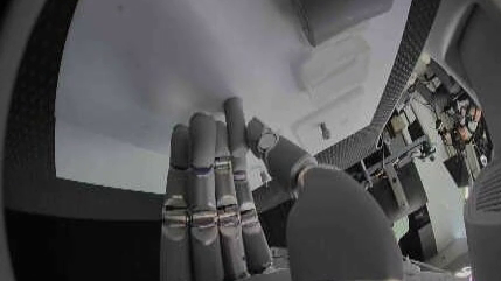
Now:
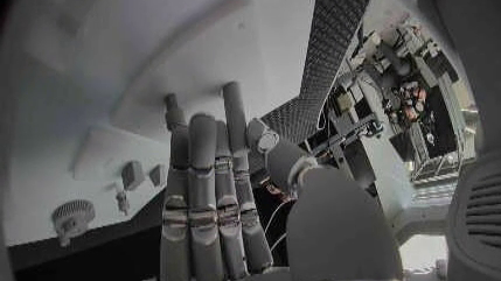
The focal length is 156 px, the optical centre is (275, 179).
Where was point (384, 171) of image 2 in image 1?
[438, 197]
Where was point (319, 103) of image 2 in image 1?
[379, 127]
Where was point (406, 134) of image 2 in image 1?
[461, 157]
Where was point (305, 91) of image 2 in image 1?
[373, 120]
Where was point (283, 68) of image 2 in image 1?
[364, 110]
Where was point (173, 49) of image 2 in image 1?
[331, 104]
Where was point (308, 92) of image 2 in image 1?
[374, 122]
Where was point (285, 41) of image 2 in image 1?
[369, 99]
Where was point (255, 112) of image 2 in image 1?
[344, 134]
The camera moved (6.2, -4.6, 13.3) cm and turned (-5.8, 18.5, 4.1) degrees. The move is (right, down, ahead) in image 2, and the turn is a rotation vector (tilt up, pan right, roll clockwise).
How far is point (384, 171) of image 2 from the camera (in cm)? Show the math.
In image 1: (438, 197)
Lens distortion: too large to triangulate
Estimated depth ≈ 298.6 cm
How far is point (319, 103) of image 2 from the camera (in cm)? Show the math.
In image 1: (379, 127)
Lens distortion: too large to triangulate
Estimated depth ≈ 31.7 cm
